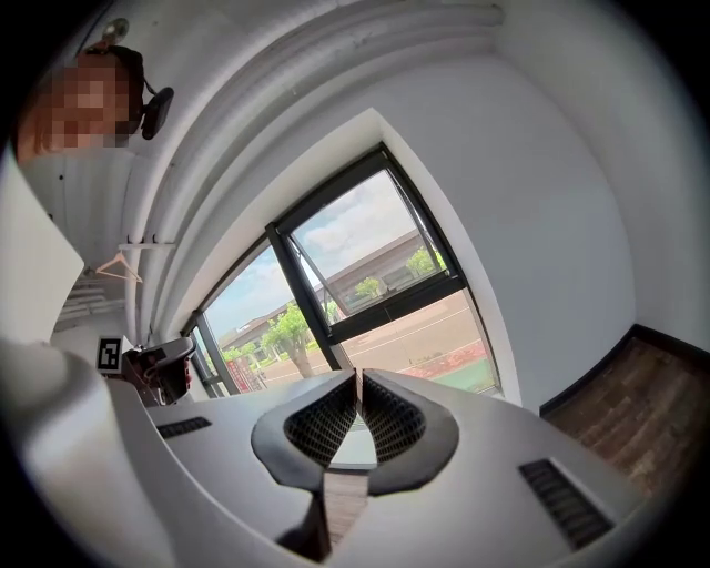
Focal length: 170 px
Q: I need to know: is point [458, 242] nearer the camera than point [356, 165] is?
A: Yes
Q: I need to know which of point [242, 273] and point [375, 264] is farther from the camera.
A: point [242, 273]
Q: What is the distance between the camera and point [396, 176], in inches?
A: 32.6
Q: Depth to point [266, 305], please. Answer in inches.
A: 51.7
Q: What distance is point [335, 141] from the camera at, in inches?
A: 26.9
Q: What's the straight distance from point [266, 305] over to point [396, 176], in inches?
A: 53.0
